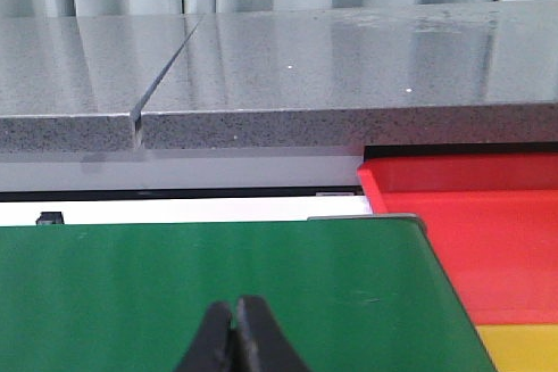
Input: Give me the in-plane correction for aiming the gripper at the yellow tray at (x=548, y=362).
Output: right by 7.3 inches / down by 5.6 inches
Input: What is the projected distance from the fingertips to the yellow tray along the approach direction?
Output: roughly 7.2 inches
